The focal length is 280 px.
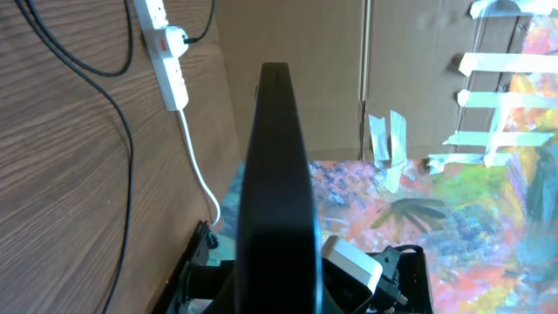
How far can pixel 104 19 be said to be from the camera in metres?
0.40

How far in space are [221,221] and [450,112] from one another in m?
0.82

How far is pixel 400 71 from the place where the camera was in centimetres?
88.2

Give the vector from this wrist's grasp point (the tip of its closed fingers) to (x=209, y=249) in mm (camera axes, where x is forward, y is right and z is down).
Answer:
(595, -170, 191)

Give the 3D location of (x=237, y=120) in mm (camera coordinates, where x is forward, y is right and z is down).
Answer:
(1019, -151, -133)

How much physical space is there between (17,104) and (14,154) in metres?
0.05

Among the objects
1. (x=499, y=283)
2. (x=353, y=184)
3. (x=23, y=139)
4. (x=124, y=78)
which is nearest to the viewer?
(x=23, y=139)

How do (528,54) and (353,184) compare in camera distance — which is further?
(353,184)

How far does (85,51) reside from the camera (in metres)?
0.37

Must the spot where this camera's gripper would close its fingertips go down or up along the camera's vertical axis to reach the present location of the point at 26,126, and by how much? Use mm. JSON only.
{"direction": "up", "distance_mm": 67}

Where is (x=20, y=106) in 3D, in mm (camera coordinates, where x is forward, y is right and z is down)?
(285, -264, -52)

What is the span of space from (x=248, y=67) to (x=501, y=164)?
96.5cm

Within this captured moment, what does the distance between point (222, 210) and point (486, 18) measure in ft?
3.11

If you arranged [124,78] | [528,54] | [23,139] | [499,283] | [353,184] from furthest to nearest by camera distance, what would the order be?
1. [499,283]
2. [353,184]
3. [528,54]
4. [124,78]
5. [23,139]

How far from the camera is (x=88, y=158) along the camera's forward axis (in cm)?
36.9

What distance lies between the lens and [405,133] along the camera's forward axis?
0.98 metres

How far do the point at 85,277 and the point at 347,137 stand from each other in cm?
83.9

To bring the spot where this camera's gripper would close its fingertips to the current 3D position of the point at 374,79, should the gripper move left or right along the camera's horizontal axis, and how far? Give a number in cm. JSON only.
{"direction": "right", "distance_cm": 30.3}

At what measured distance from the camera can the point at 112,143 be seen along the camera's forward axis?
16.23 inches

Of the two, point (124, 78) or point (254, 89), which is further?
point (254, 89)

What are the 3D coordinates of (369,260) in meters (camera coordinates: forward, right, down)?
(0.196, 0.062, 0.071)

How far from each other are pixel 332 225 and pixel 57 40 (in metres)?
1.10

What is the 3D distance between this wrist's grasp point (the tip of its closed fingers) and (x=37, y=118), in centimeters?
34.2

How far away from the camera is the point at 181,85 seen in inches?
22.32

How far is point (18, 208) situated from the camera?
0.28 m

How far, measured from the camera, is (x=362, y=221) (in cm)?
119.7

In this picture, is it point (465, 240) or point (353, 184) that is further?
point (465, 240)
